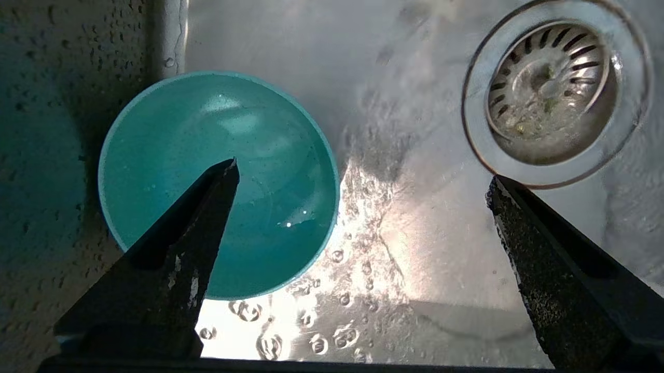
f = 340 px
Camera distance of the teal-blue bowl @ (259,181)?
20.8 centimeters
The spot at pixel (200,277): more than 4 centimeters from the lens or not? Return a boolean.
true
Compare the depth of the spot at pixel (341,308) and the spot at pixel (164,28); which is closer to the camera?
the spot at pixel (164,28)
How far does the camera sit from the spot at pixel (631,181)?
22.3 centimeters
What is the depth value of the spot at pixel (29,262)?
13.0 centimeters
